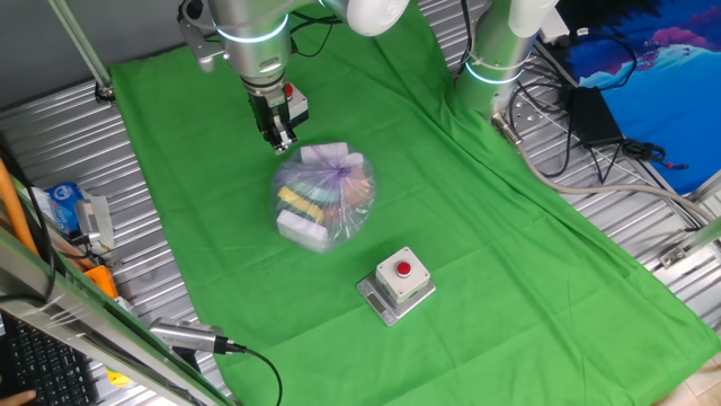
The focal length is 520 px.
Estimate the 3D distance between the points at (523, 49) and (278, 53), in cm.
52.1
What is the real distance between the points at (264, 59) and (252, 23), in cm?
6.6
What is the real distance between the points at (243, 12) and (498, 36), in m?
0.534
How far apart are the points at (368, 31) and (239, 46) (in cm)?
18.2
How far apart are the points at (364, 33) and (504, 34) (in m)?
0.425
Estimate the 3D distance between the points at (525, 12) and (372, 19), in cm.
40.0
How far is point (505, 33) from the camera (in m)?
0.964
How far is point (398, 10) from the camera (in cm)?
64.8
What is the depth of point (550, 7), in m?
0.926
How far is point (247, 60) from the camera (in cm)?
70.9
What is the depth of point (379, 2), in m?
0.612
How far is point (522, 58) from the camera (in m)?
1.029
